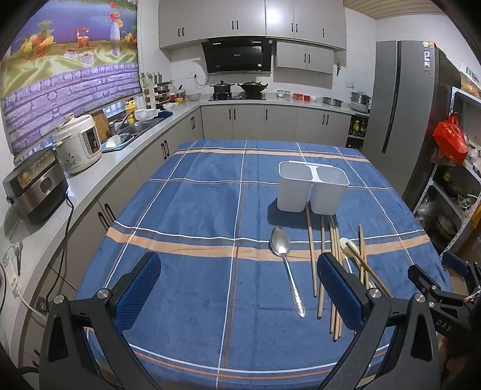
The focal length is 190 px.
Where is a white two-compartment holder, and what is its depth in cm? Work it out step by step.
Location: (299, 172)
Edges: (311, 207), (315, 163)
Span in pixels = √((315 - 311)² + (207 - 163)²) = 44 px
True span ≈ 9.8 cm
Distance from the camera = focal length · true span / span in pixels = 190 · 9.8 / 44 = 42.3 cm
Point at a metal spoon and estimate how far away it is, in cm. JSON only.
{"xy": [279, 241], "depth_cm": 32.6}
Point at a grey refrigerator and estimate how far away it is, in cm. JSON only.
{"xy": [393, 153], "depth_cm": 123.9}
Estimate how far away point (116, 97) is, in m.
1.171
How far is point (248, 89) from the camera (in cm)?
207.1
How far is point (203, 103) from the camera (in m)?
1.994
